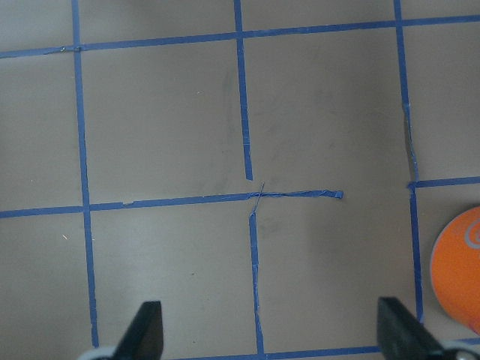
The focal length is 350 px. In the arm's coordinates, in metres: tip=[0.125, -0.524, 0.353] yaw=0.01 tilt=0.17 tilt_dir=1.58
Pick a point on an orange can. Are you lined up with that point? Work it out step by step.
Orange can: at (455, 255)
Spot straight below the gripper: (252, 235)
Offset right in the picture ≈ 0.265 m
Offset up in the picture ≈ -0.027 m
Picture right, in the arm's axes = (cos(yaw), sin(yaw)) = (cos(0.01), sin(0.01)) = (1.000, 0.010)
Picture up, in the arm's axes = (-sin(yaw), cos(yaw)) = (-0.010, 1.000)
Move = offset right × picture right + offset up × picture up = 0.265 × (1.000, 0.010) + (-0.027) × (-0.010, 1.000) = (0.265, -0.024) m
New position = tip + move = (0.125, -0.524) + (0.265, -0.024) = (0.390, -0.548) m
Length of the move = √(0.265² + (-0.024)²) = 0.266 m
Lined up (within 0.02 m)? 0.266 ≥ 0.02, so no
